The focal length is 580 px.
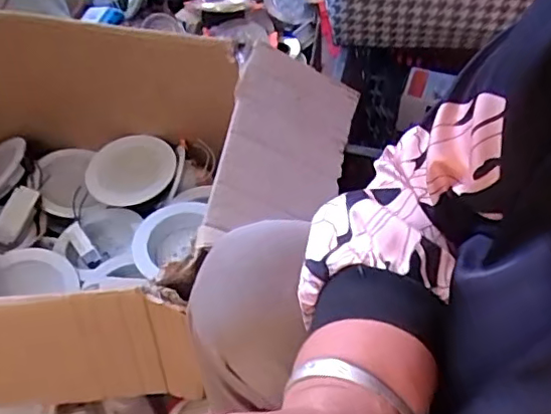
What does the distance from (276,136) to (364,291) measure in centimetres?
38.2

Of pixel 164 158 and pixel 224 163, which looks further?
pixel 164 158

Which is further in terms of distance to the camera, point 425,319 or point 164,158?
point 164,158

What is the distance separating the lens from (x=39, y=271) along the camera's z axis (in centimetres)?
79.0

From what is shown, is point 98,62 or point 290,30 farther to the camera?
point 290,30

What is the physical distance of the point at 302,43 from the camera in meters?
0.90

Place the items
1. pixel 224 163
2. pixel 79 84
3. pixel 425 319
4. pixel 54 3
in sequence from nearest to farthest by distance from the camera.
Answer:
1. pixel 425 319
2. pixel 224 163
3. pixel 79 84
4. pixel 54 3

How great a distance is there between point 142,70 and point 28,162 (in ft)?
0.95

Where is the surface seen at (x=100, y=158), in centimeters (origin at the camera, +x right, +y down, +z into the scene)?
(-27.3, -7.6, 90.5)

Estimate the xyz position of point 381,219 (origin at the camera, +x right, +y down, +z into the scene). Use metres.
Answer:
(0.058, 0.007, 0.315)

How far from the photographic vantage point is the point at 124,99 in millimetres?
857

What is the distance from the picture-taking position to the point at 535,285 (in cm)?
24.6

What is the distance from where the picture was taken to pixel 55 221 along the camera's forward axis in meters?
0.91

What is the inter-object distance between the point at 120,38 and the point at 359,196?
0.52m

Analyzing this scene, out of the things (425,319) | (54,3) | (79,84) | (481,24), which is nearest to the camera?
(425,319)

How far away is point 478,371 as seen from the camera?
0.26m

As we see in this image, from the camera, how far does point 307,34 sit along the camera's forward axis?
2.943ft

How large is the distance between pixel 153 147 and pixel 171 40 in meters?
0.23

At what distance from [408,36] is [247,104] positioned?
296 millimetres

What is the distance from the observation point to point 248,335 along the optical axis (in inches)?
15.69

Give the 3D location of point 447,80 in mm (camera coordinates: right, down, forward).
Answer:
(317, -232, 1043)

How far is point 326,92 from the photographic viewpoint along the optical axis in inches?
27.48

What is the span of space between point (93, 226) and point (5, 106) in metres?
0.23
